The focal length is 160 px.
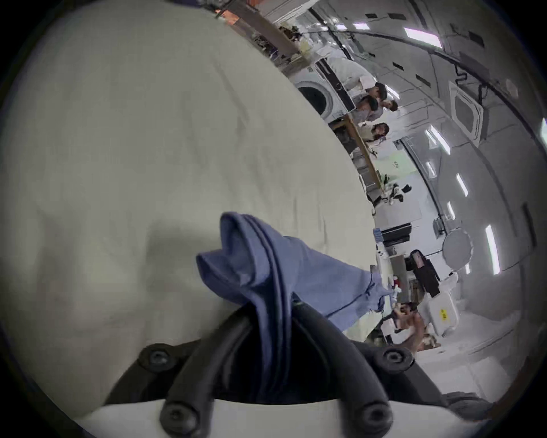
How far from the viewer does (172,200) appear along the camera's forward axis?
11.3 centimetres

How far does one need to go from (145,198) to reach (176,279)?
6.4 centimetres

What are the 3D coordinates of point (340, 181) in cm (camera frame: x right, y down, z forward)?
(24.2, -13.6, 54.4)

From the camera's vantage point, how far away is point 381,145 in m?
5.249

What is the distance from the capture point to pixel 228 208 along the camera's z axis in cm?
15.4

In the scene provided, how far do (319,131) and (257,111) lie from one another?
0.435 metres

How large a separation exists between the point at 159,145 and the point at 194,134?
44mm

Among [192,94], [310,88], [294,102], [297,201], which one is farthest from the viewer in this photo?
[310,88]

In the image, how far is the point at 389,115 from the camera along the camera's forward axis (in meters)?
4.505

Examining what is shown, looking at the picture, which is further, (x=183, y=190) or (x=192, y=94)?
(x=192, y=94)

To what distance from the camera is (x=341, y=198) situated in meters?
0.477

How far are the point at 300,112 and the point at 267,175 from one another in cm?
41.3

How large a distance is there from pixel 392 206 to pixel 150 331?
548.6 centimetres

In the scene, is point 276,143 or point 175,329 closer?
point 175,329

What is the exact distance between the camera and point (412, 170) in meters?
3.643

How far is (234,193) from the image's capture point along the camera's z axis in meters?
0.165

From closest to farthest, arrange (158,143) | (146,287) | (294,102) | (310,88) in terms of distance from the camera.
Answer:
(146,287)
(158,143)
(294,102)
(310,88)

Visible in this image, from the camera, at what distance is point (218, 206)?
0.478 feet

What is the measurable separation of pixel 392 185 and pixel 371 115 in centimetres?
224.6

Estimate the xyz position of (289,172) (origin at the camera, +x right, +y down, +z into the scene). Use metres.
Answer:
(0.027, -0.078, 0.265)

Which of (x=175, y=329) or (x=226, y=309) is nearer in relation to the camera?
(x=175, y=329)

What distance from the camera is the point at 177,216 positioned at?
4.46 inches

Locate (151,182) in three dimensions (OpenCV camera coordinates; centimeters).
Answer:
(-9.5, -2.9, 10.1)
